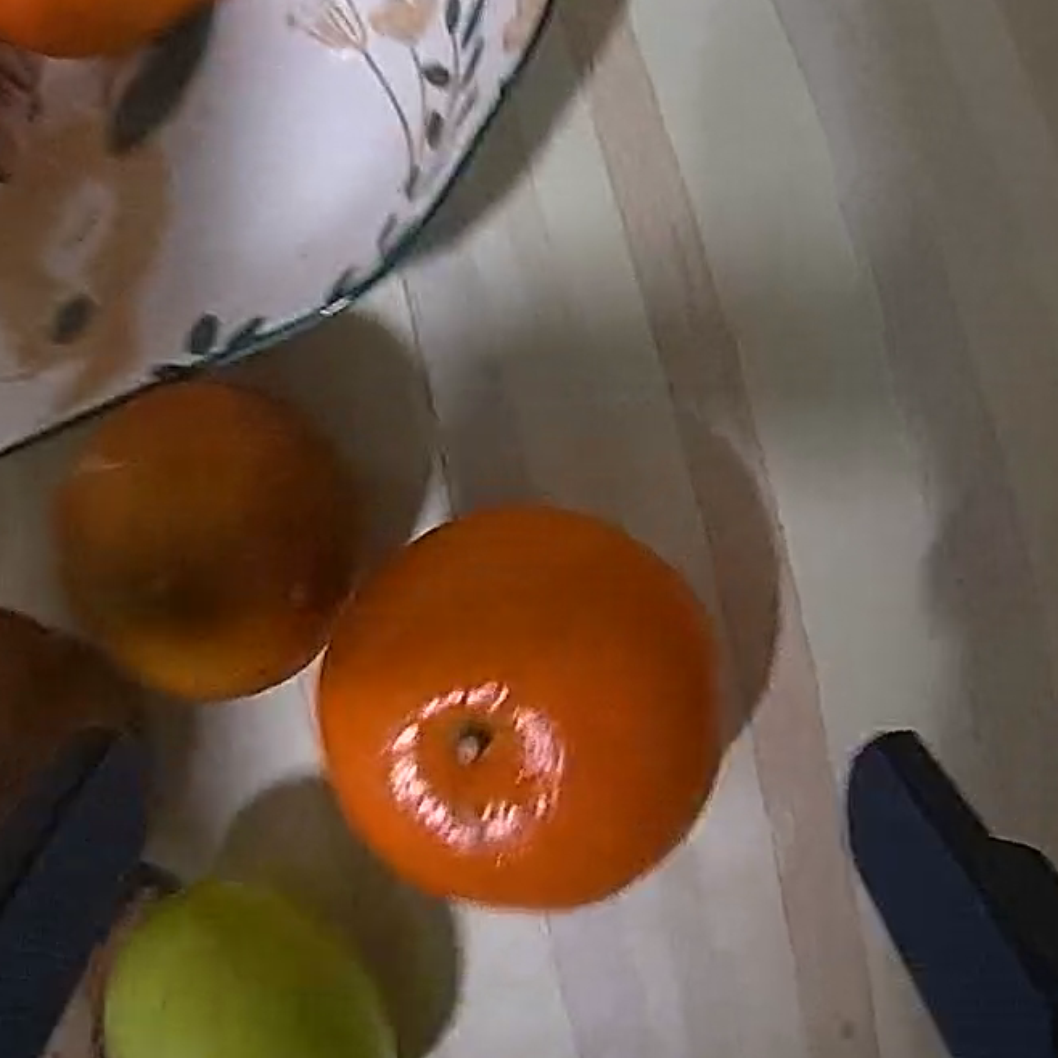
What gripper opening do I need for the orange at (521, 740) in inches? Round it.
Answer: 2
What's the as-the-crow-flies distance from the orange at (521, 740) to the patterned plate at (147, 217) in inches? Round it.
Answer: 6
